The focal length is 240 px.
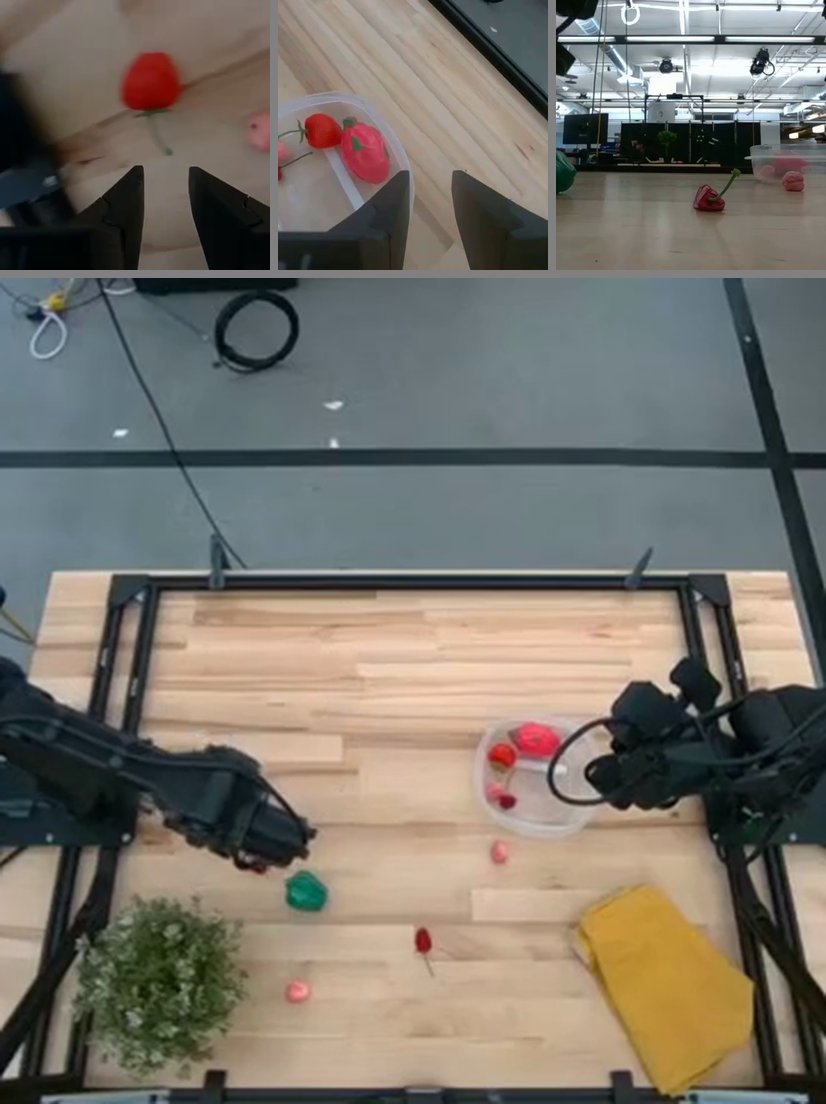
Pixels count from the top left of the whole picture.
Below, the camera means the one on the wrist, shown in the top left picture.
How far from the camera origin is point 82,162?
233mm

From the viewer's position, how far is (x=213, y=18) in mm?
158

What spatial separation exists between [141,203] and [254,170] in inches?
5.09

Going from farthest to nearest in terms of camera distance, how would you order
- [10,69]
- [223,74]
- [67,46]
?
1. [10,69]
2. [67,46]
3. [223,74]

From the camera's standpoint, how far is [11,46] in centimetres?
21.9

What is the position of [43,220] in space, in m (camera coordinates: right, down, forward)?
(-0.091, 0.086, 0.246)

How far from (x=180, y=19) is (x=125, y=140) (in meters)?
0.103

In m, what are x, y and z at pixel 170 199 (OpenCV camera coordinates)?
(0.032, 0.057, 0.213)

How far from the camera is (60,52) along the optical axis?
0.204m

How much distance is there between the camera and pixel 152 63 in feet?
0.530

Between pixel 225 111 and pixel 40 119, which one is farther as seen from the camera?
pixel 40 119

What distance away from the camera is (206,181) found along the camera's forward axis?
0.281ft

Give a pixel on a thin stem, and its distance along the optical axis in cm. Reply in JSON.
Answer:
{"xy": [158, 136], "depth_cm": 19.8}

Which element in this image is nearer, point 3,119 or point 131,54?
point 131,54

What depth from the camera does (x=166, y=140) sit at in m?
0.197

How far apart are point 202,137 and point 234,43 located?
70mm

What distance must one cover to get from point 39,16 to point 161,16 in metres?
0.103

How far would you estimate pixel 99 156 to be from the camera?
0.225 m
